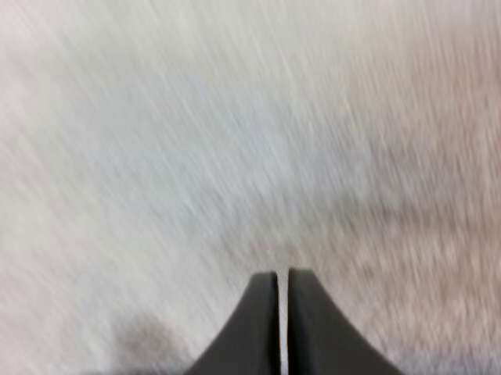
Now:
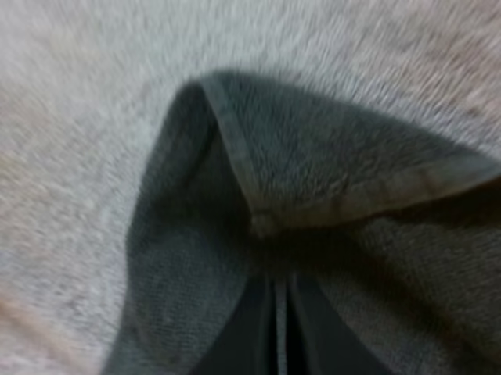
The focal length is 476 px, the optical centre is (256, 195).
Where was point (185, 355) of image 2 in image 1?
out of view
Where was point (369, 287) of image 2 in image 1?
out of view
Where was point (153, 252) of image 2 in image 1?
out of view
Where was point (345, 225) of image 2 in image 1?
out of view
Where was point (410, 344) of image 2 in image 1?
out of view
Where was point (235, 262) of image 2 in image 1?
out of view
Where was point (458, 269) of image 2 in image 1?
out of view
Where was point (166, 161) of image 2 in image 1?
out of view
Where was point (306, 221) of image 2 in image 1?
out of view
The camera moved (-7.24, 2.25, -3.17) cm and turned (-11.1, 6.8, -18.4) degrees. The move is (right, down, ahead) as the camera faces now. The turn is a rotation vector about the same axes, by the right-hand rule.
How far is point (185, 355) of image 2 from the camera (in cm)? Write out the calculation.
In image 1: out of view, so can't triangulate
Estimated depth ≈ 15.8 cm
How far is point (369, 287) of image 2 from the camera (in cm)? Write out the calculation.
In image 1: out of view, so can't triangulate
Estimated depth ≈ 14.8 cm
